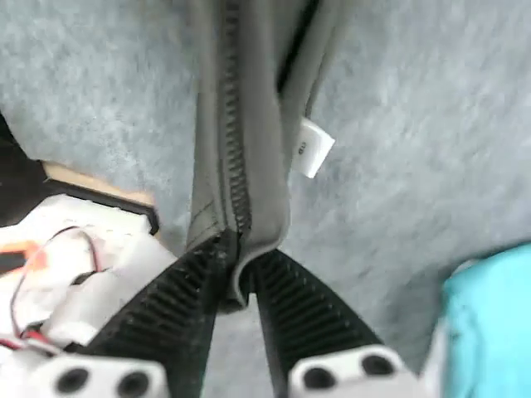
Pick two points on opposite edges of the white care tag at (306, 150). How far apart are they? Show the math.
Physical size ≈ 2.1 cm
Opposite edges: (298, 165), (320, 128)
Apparent size = sqrt((320 - 298)^2 + (165 - 128)^2) = 43 px
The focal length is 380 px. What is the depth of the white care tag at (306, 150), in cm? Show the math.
Depth = focal length * physical size / apparent size = 380 * 2.1 / 43 = 18.6 cm
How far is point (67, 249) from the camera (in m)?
0.208
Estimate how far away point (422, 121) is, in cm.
20.5
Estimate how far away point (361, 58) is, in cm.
19.0
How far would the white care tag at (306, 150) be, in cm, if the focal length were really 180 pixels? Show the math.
Depth = focal length * physical size / apparent size = 180 * 2.1 / 43 = 8.8 cm
